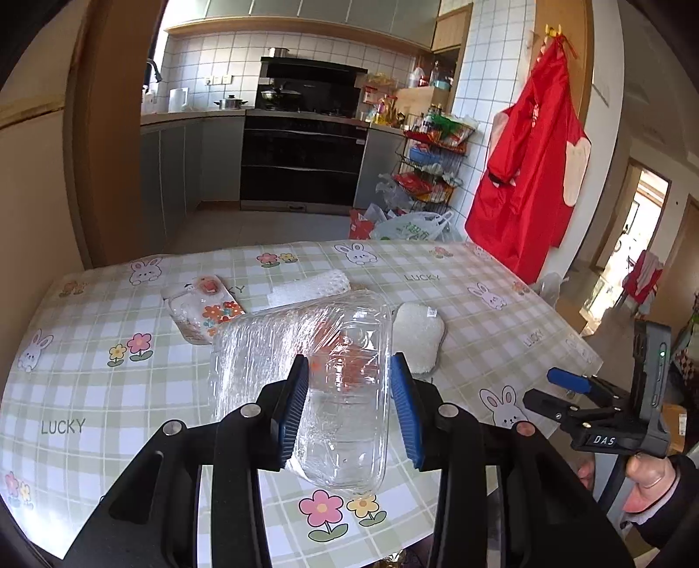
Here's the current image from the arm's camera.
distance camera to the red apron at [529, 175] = 691 millimeters
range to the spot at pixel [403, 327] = 401 millimeters
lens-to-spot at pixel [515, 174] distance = 791 millimeters
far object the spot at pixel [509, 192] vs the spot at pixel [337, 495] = The spot at pixel [509, 192]
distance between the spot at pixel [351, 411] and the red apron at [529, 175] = 946 millimeters
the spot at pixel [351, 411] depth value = 120 millimeters
